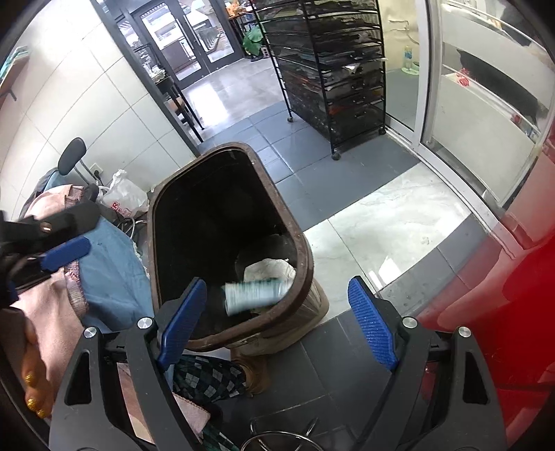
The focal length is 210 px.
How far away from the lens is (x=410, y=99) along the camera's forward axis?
3.314 feet

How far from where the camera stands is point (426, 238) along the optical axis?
0.66 m

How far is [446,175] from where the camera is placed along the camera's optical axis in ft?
2.31

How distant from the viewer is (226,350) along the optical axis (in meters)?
0.66

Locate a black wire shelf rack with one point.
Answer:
(340, 76)

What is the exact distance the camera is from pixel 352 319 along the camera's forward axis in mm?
617

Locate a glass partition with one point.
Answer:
(478, 90)

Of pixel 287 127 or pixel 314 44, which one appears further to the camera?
pixel 287 127

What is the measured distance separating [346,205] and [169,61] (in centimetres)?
421.3

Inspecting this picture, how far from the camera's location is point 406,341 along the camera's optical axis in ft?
0.20

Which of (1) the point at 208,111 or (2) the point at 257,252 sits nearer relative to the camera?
(2) the point at 257,252

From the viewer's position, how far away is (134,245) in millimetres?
645

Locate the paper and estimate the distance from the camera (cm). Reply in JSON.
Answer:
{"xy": [269, 269], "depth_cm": 46.7}

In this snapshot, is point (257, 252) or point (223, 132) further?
point (223, 132)

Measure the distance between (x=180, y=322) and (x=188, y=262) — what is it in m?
0.32

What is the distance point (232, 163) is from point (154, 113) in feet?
3.42

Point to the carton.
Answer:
[256,293]

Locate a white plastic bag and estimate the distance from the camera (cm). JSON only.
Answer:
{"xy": [125, 197], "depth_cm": 106.8}

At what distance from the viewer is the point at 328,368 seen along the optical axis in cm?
56.0

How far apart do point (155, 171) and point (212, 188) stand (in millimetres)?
1154

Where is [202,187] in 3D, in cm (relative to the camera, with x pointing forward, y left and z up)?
(39.2, 14.7, 7.2)

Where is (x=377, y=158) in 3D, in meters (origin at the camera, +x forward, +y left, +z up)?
(0.896, -0.463, 0.312)
